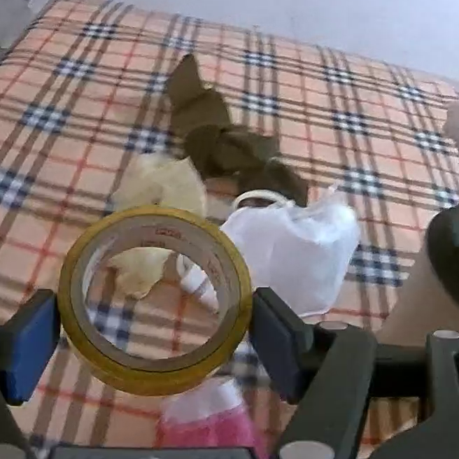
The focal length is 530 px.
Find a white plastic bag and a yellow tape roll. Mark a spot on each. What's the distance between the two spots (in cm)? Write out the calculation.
White plastic bag: at (294, 248), depth ~ 33.0 cm
Yellow tape roll: at (147, 227), depth ~ 16.1 cm
Offset across the image ~ 9.6 cm
Depth offset = 33.0 - 16.1 = 16.9 cm
Straight-line distance = sqrt(offset across the image**2 + depth offset**2) = sqrt(9.6**2 + 16.9**2) = 19.4 cm
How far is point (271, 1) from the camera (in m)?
1.065
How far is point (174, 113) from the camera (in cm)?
49.0
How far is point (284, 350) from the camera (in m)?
0.109
